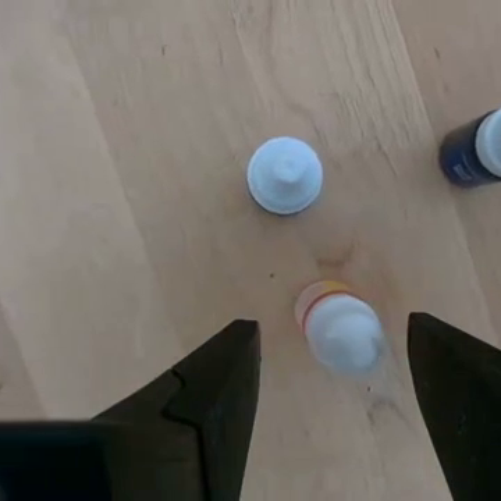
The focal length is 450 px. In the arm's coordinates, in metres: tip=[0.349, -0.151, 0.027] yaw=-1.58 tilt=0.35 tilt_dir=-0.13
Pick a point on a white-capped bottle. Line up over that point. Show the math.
White-capped bottle: pixel (337, 319)
Where the gripper would land: (334, 329)
Error right in the picture: about -0.001 m
Error up in the picture: about 0.005 m
Picture right, in the arm's axes = (cos(yaw), sin(yaw)) = (cos(-1.58), sin(-1.58)) = (-0.009, -1.000)
Picture up, in the arm's axes = (-sin(yaw), cos(yaw)) = (1.000, -0.009)
Move = error right * picture right + error up * picture up = -0.001 * (-0.009, -1.000) + 0.005 * (1.000, -0.009) = (0.005, 0.001) m
Goal = tip + move = (0.349, -0.151) + (0.005, 0.001) = (0.354, -0.150) m
Distance to move = sqrt(0.005^2 + 0.001^2) = 0.005 m
Lined up before moving (within 0.02 m)? 0.005 < 0.02, so yes
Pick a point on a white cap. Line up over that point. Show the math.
White cap: pixel (284, 174)
Where the gripper would land: (334, 329)
Error right in the picture: about -0.012 m
Error up in the picture: about 0.035 m
Picture right, in the arm's axes = (cos(yaw), sin(yaw)) = (cos(-1.58), sin(-1.58)) = (-0.009, -1.000)
Picture up, in the arm's axes = (-sin(yaw), cos(yaw)) = (1.000, -0.009)
Move = error right * picture right + error up * picture up = -0.012 * (-0.009, -1.000) + 0.035 * (1.000, -0.009) = (0.035, 0.012) m
Goal = tip + move = (0.349, -0.151) + (0.035, 0.012) = (0.384, -0.139) m
Distance to move = sqrt(0.035^2 + 0.012^2) = 0.037 m
Lined up before moving (within 0.02 m)? 0.037 >= 0.02, so no
